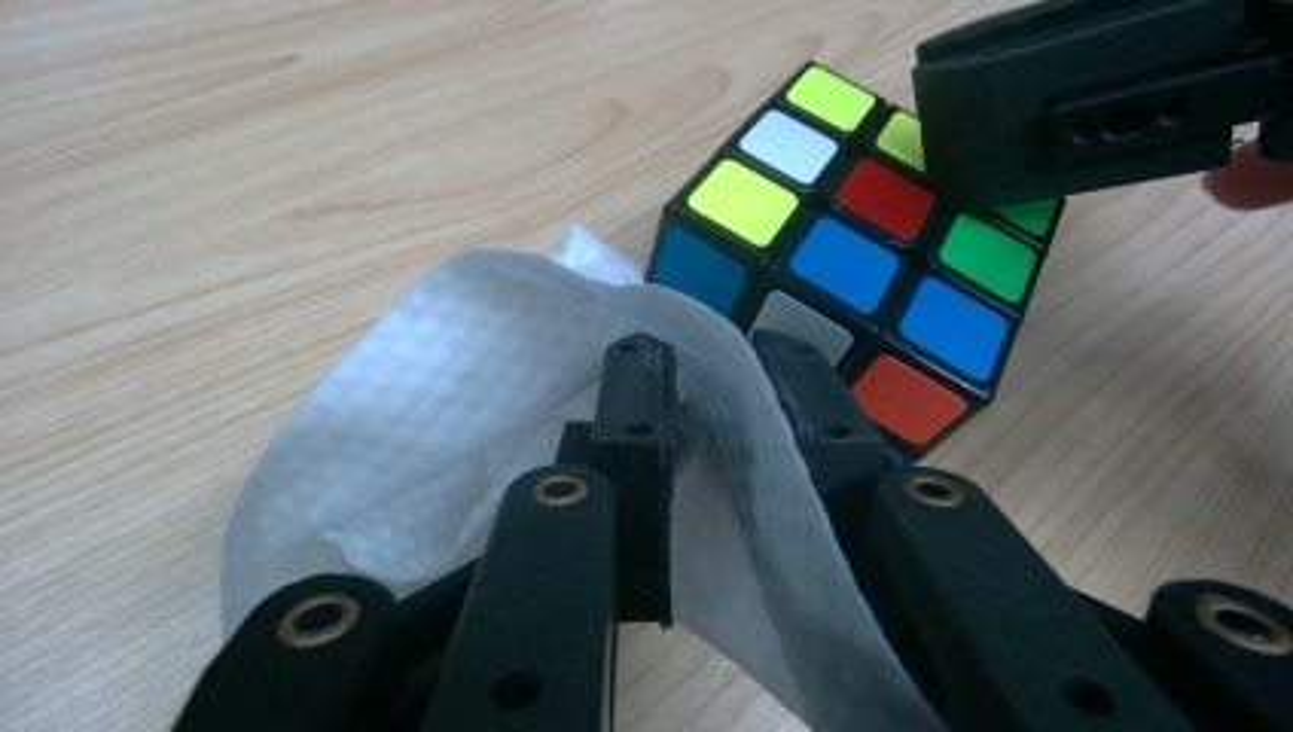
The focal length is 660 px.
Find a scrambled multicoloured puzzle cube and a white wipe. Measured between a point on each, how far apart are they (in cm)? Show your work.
Scrambled multicoloured puzzle cube: at (809, 239), depth ≈ 10.8 cm
White wipe: at (437, 413), depth ≈ 10.6 cm
Gap in the image plane ≈ 6.6 cm
Depth gap = 10.8 − 10.6 = 0.2 cm
Total distance = √(gap in the image plane² + depth gap²) = √(6.6² + 0.2²) = 6.6 cm
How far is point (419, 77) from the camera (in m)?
0.19
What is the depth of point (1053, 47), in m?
0.09
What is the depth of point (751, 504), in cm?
8.1
